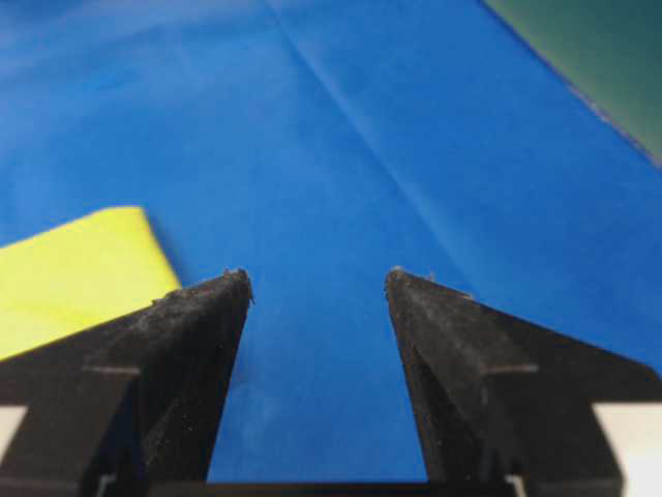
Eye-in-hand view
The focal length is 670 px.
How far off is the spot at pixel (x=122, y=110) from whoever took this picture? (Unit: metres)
About 0.52m from the camera.

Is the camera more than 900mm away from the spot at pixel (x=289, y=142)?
no

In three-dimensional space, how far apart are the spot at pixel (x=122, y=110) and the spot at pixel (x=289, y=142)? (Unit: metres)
Just about 0.14m.

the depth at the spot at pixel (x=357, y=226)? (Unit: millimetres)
Estimated at 428mm.

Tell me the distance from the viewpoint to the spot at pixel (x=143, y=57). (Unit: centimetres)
57cm, roughly.

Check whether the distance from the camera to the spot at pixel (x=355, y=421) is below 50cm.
yes

